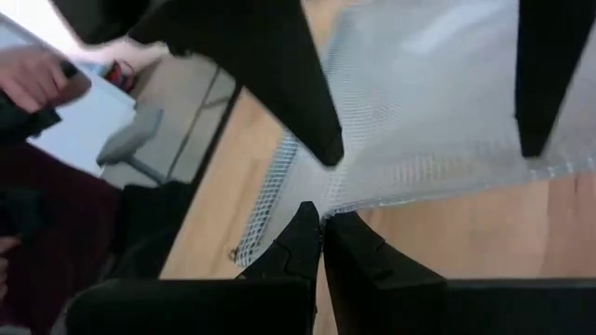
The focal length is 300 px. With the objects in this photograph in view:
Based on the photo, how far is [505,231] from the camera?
0.463 ft

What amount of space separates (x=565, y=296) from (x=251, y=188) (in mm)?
246

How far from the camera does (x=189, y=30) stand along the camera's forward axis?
88mm

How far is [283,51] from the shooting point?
0.104 m

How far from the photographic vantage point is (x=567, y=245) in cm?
12.6

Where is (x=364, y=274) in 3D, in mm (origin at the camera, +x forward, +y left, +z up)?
(60, -14, -21)

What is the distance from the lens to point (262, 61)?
100 mm

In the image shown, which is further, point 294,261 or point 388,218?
point 388,218

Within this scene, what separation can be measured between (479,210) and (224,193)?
212 millimetres

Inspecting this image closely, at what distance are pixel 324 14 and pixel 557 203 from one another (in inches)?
11.73

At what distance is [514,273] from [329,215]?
0.100m

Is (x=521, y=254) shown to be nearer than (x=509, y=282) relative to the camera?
No

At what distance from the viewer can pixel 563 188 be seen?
136mm

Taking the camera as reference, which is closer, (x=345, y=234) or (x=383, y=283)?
(x=383, y=283)

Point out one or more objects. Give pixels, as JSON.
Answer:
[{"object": "pouch", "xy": [447, 111]}]

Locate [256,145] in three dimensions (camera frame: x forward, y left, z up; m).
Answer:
(0.299, 0.038, 0.021)

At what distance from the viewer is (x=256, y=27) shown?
0.096 metres

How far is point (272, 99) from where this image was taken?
0.105m
